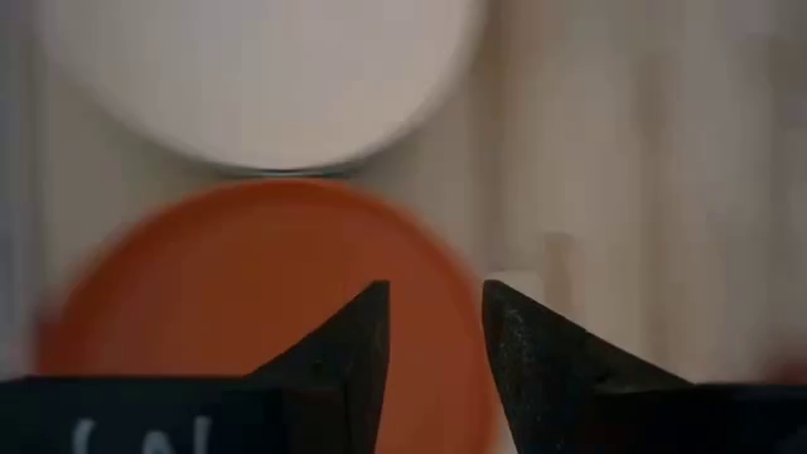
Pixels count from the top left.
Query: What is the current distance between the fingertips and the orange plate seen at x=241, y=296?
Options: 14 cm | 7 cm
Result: 14 cm
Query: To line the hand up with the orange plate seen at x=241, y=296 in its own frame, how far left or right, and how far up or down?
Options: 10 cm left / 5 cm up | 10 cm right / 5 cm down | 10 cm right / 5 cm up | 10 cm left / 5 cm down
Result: 10 cm left / 5 cm down
